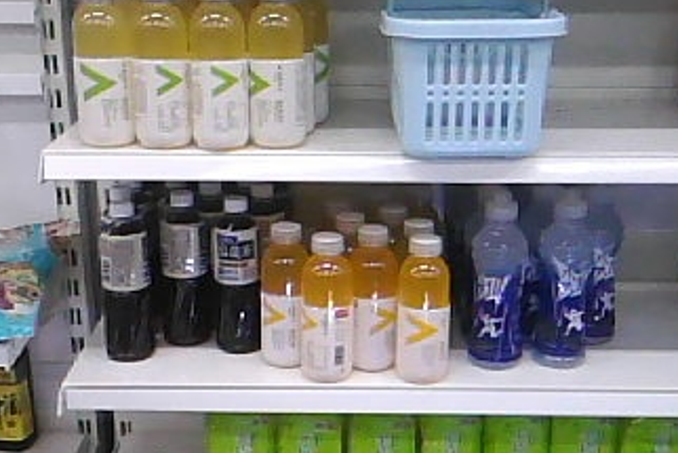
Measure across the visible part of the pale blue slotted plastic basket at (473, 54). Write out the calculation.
Physical span ≈ 17.1 cm
Edge pixels: (390, 54), (550, 54)
Apparent span = 550 - 390 = 160 px
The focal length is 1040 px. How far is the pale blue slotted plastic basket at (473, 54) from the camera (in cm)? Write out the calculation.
Depth = focal length × physical span / apparent span = 1040 × 17.1 / 160 = 111.2 cm
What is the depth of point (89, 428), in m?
1.66
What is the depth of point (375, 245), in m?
1.29
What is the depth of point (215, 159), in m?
1.19
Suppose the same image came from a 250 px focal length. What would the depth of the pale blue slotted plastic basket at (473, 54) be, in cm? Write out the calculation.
Depth = focal length × physical span / apparent span = 250 × 17.1 / 160 = 26.7 cm
